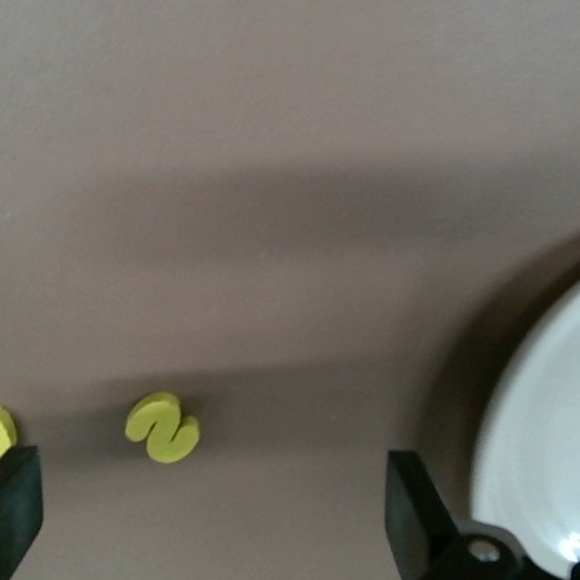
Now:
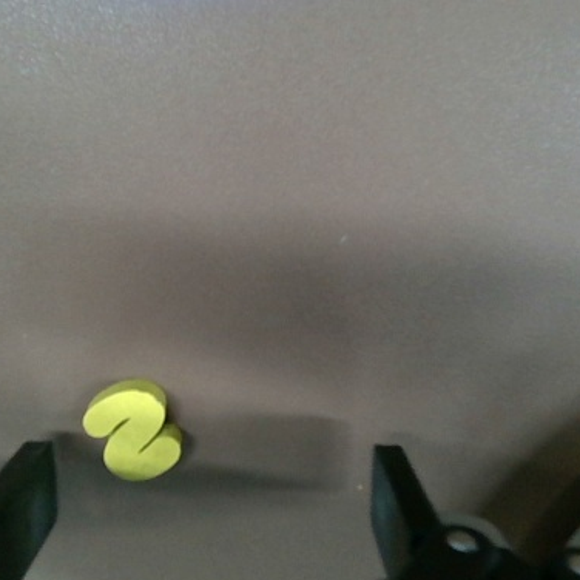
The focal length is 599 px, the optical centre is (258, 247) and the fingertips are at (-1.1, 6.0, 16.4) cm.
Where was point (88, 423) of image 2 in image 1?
[130, 433]
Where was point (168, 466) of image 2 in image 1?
[193, 445]
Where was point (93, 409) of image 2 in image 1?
[130, 423]
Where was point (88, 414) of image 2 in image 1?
[128, 427]
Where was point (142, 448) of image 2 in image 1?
[172, 438]
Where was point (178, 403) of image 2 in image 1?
[189, 400]
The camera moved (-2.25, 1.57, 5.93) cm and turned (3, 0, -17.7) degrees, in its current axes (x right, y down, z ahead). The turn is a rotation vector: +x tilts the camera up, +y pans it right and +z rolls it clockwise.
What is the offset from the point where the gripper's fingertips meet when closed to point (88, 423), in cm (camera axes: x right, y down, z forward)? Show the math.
In image 1: (130, 433)
Lens distortion: small
With the camera's turn undone = (130, 433) rotated by (-3, 0, 17.7) degrees = (72, 419)
Disparity in x = 72 - 88 = -16 px
Pixels from centre = 72 - 258 = -186 px
Depth = (focal length · move right - pixels from centre · move ahead) / disparity = (599 · (-2.25) - (-186) · 5.93) / (-16) = (-1347.75 - (-1102.98)) / (-16) = -244.77 / (-16) = 15.3 cm
Right of the camera = (x - centre x) · depth / focal length = (88 - 258) · 15.3 / 599 = -4.3 cm
Down from the camera = (y - centre y) · depth / focal length = (423 - 247) · 15.3 / 599 = 4.5 cm
From the fingertips = (right, down, depth) - fingertips = (-4.3, 4.5, 15.3) - (-1.1, 6.0, 16.4) = (-3.2, -1.5, -1.1) cm
If I closed now, would that point be between the fingertips? maybe
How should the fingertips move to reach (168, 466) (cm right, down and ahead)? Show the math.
In image 1: (193, 445)
Lens distortion: small
With the camera's turn undone = (193, 445) rotated by (-3, 0, 17.7) degrees = (129, 450)
Disparity in x = 129 - 168 = -39 px
Pixels from centre = 129 - 258 = -129 px
Depth = (focal length · move right - pixels from centre · move ahead) / disparity = (599 · (-2.25) - (-129) · 5.93) / (-39) = (-1347.75 - (-764.97)) / (-39) = -582.78 / (-39) = 14.9 cm
Right of the camera = (x - centre x) · depth / focal length = (168 - 258) · 14.9 / 599 = -2.2 cm
Down from the camera = (y - centre y) · depth / focal length = (466 - 247) · 14.9 / 599 = 5.4 cm
From the fingertips = (right, down, depth) - fingertips = (-2.2, 5.4, 14.9) - (-1.1, 6.0, 16.4) = (-1.1, -0.6, -1.5) cm
If I closed now, would that point be between the fingertips? yes
